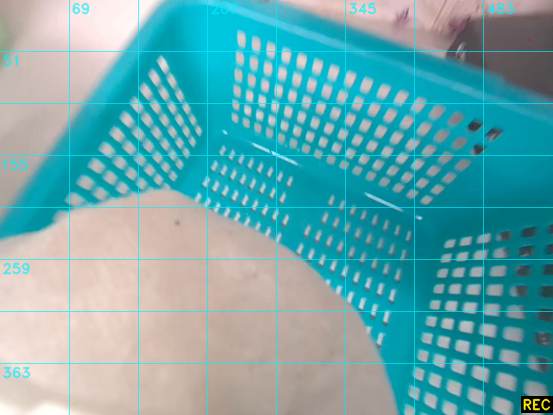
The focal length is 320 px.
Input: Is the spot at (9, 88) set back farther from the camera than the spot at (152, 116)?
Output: Yep.
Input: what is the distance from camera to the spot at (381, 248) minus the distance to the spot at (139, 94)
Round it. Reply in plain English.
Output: The depth offset of the spot at (381, 248) relative to the spot at (139, 94) is 3 inches.
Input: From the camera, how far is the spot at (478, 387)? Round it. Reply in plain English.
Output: The distance between the lens and the spot at (478, 387) is 8 inches.
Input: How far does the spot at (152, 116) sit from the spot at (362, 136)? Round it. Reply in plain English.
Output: A straight line from the spot at (362, 136) to the spot at (152, 116) would be 6 inches long.
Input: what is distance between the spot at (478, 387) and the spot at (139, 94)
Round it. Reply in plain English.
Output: Going straight from the spot at (478, 387) to the spot at (139, 94) covers 10 inches.
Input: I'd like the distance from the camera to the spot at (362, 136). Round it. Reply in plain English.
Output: Relative to the camera, the spot at (362, 136) sits at a depth of 9 inches.
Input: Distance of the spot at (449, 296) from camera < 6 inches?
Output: Nope.
